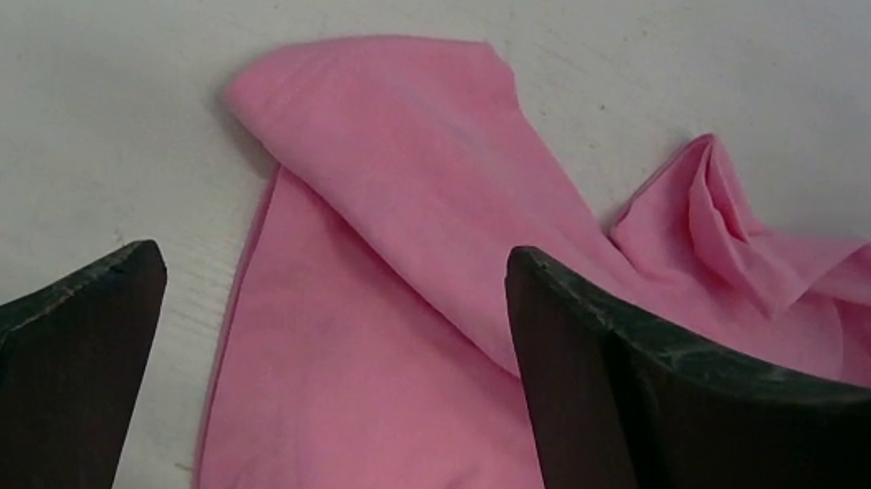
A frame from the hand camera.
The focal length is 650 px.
How far to the side of the end effector does the pink cloth seen at [364, 451] lie in cm? No need to be exact. Write numbers in words.
Answer:
Right by one centimetre.
